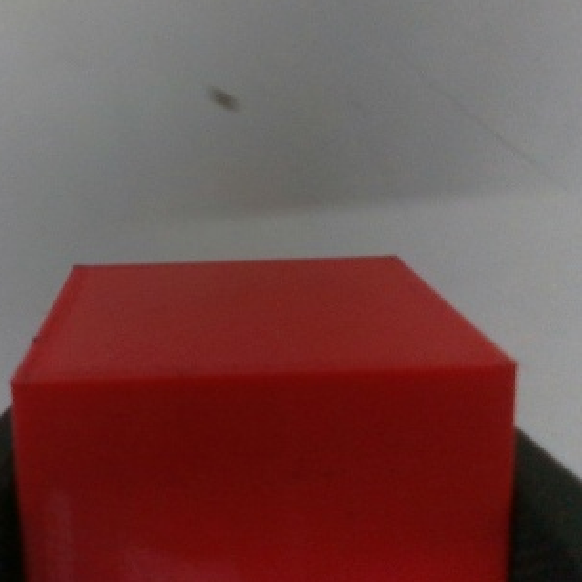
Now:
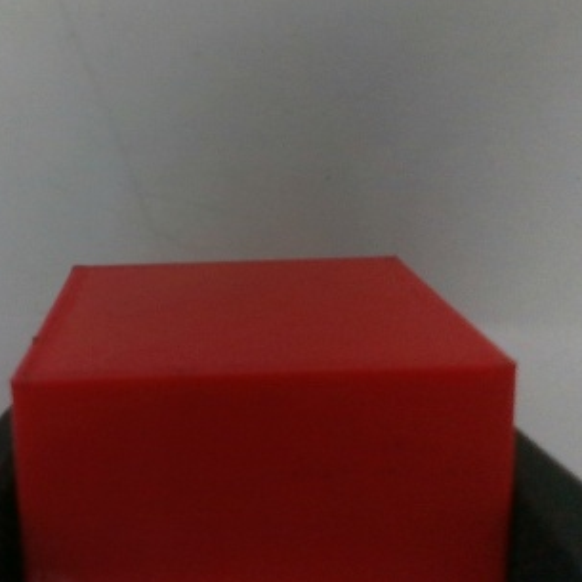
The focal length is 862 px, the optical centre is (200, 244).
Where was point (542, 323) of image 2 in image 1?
out of view
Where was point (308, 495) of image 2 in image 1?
moved
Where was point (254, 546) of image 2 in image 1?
moved
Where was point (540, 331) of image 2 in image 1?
out of view
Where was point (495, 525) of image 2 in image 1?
on the gripper
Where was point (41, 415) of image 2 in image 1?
on the gripper
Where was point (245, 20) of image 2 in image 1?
out of view
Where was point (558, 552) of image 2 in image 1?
on the gripper
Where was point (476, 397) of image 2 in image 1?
on the gripper
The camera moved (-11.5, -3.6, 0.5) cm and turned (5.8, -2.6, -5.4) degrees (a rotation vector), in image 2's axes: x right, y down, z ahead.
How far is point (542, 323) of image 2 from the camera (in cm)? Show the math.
Same point in image 1: out of view, so can't triangulate
Estimated depth ≈ 17.5 cm
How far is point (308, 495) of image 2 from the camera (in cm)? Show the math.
Same point in image 1: it moved, so can't triangulate
Estimated depth ≈ 8.9 cm
